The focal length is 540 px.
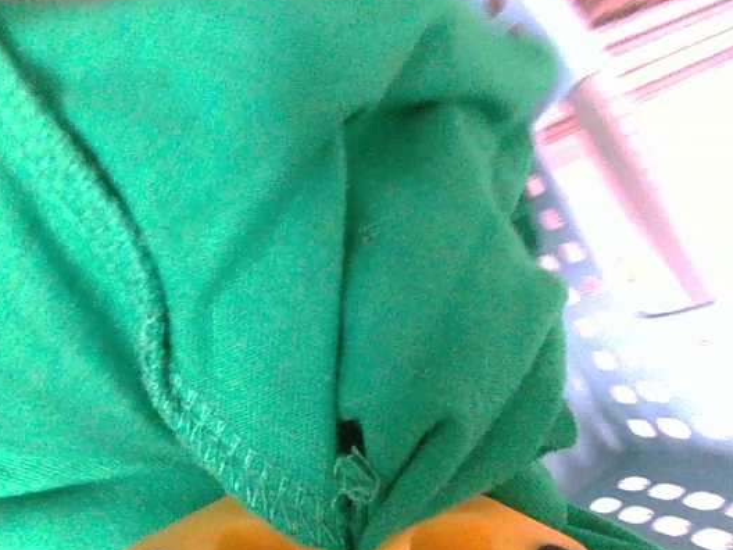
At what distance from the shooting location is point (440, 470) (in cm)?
6.8

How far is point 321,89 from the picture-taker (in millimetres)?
79

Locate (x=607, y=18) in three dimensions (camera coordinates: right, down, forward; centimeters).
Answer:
(14.3, -15.2, 33.1)

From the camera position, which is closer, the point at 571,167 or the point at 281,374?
the point at 281,374

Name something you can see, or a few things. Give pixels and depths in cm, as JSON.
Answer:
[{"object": "inside-out t-shirt", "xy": [171, 235], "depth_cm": 7.3}, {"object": "light-blue basket", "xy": [642, 431], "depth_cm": 24.3}]

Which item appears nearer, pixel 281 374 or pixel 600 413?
pixel 281 374

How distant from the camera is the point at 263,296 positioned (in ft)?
0.233

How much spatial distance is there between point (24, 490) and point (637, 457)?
242 millimetres

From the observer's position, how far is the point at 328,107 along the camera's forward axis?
79 mm

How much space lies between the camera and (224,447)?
0.067 meters

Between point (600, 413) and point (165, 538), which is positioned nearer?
point (165, 538)

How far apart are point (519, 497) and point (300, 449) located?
0.115 feet

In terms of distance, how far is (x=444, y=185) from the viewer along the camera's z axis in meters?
0.086

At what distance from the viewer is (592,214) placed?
19.6 cm

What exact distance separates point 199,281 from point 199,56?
3.2cm

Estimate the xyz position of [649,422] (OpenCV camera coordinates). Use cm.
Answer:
(12.5, 6.5, 24.1)

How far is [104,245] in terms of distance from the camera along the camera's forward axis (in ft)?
0.240
